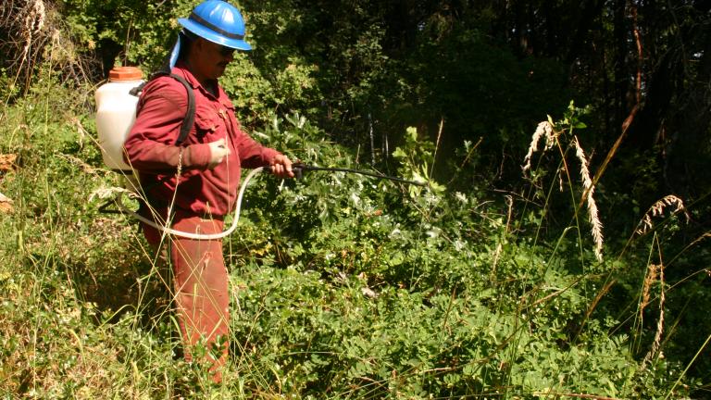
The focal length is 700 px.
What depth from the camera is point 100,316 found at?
12.9ft

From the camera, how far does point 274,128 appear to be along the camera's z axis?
5.04 m

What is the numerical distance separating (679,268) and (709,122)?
187 centimetres

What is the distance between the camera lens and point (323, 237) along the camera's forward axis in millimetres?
4574

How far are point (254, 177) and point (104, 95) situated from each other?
6.25ft

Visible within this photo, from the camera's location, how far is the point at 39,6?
7.87 m

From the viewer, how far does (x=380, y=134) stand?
25.1ft

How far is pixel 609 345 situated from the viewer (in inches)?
131

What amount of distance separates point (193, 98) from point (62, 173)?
3.42 meters

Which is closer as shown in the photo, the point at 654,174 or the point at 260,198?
the point at 260,198

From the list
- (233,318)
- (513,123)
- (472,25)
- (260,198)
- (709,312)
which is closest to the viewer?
(233,318)

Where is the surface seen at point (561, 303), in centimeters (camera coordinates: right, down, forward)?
(111, 56, 376)

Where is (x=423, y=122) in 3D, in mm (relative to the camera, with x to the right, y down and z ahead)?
(692, -787, 7094)

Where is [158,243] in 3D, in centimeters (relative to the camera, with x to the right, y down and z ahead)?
(-94, 21, 334)

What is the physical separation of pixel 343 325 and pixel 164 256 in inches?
37.8

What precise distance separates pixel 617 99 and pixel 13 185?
6250 millimetres

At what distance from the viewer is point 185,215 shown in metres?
3.17

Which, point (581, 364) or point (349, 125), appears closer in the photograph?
point (581, 364)

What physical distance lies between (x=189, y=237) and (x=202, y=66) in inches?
30.3

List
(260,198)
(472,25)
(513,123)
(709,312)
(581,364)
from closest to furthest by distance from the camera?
(581,364)
(709,312)
(260,198)
(513,123)
(472,25)

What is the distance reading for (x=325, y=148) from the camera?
5062 mm

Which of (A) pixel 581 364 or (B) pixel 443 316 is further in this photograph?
(B) pixel 443 316

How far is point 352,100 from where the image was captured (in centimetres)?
845
